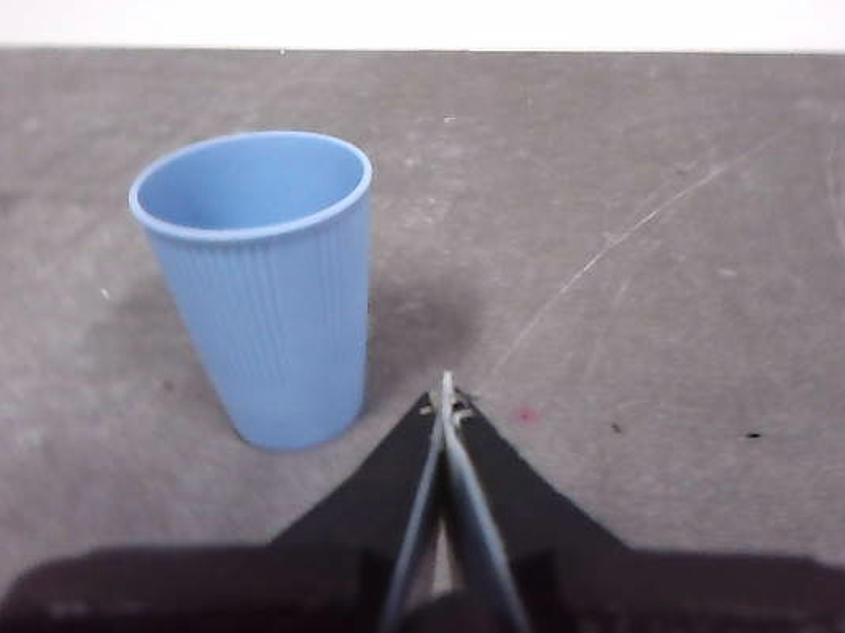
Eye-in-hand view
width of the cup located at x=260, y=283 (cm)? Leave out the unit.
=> 7.0
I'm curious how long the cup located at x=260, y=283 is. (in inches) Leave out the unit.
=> 4.8
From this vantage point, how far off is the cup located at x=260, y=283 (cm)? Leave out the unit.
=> 23.1
